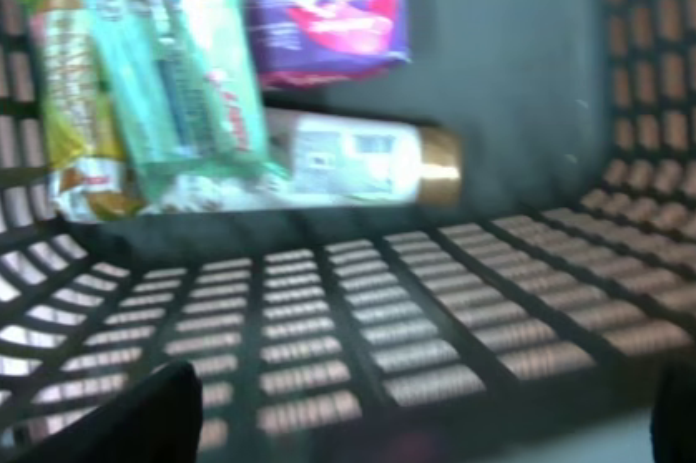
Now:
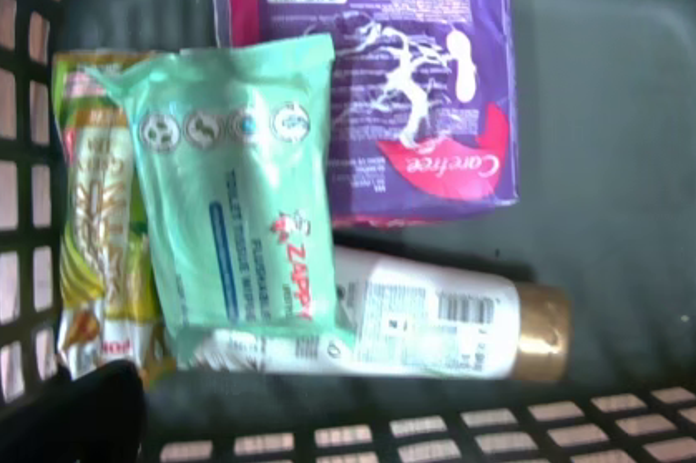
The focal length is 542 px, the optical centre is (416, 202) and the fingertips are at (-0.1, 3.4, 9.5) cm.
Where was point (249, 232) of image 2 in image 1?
[190, 83]
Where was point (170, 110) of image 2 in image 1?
out of view
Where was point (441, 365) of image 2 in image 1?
[360, 191]
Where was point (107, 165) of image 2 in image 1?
[72, 38]
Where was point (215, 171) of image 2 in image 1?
[155, 34]
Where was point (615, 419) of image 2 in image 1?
[513, 232]
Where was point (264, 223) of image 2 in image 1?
[201, 75]
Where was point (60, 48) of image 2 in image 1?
out of view
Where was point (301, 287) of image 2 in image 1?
[237, 126]
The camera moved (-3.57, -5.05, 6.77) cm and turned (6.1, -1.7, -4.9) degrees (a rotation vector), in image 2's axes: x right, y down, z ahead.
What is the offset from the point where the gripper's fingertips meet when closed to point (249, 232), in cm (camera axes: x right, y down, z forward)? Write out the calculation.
Same point in image 1: (190, 83)
Lens distortion: small
Without the rotation = (190, 83) rotated by (-6.1, 1.7, 4.9) degrees = (221, 126)
Disparity in y = 126 − 232 = -106 px
Pixels from centre = 126 − 202 = -76 px
Depth = (focal length × move down − pixels from centre × move ahead) / disparity = (542 × (-5.05) − (-76) × 6.77) / (-106) = (-2737.1 − (-514.52)) / (-106) = -2222.58 / (-106) = 21.0 cm
Right of the camera = (x − centre x) × depth / focal length = (249 − 416) × 21.0 / 542 = -6.5 cm
Down from the camera = (y − centre y) × depth / focal length = (232 − 202) × 21.0 / 542 = 1.2 cm
Offset = (right, down, depth) − fingertips = (-6.5, 1.2, 21.0) − (-0.1, 3.4, 9.5) = (-6.4, -2.2, 11.5) cm
Is that point where the fingertips would close? no
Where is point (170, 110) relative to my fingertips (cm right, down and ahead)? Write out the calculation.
Same point in image 1: out of view, so can't triangulate
Depth ≈ 19.3 cm
Right of the camera = (x − centre x) × depth / focal length = (170 − 416) × 19.3 / 542 = -8.8 cm
Down from the camera = (y − centre y) × depth / focal length = (110 − 202) × 19.3 / 542 = -3.3 cm
Offset = (right, down, depth) − fingertips = (-8.8, -3.3, 19.3) − (-0.1, 3.4, 9.5) = (-8.7, -6.7, 9.8) cm
Is that point where the fingertips would close? no
